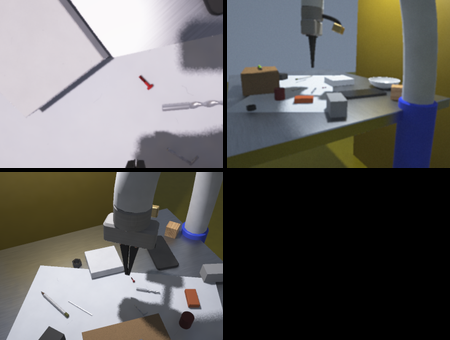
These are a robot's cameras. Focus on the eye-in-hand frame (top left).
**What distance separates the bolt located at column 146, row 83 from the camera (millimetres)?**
Looks like 190 mm.

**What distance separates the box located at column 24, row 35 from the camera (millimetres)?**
Looks like 181 mm.

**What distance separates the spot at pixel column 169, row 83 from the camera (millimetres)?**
Looks like 190 mm.

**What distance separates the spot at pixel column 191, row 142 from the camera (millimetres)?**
Looks like 200 mm.

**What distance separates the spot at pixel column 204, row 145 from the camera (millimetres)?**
Looks like 198 mm.

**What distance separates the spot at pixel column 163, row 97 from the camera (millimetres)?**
Looks like 195 mm.

